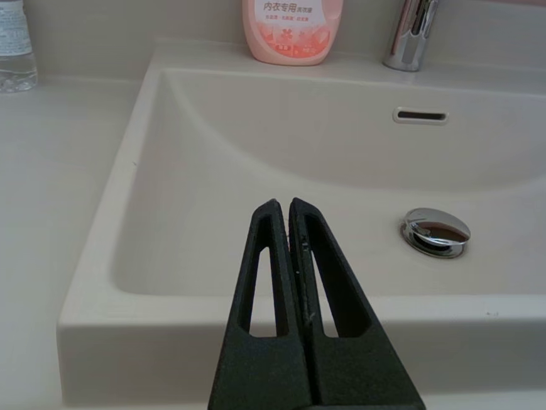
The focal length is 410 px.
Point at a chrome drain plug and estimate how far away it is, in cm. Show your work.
Position in the image: (433, 230)
Endpoints: (404, 218), (465, 246)
Apparent size = √((465 - 404)² + (246 - 218)²) = 67 px
True size ≈ 6.5 cm
Depth = focal length × true size / apparent size = 410 × 6.5 / 67 = 39.8 cm
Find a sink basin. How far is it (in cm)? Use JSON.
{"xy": [514, 319], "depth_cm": 18.3}
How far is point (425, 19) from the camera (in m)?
0.460
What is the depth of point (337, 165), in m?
0.469
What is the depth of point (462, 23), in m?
0.515
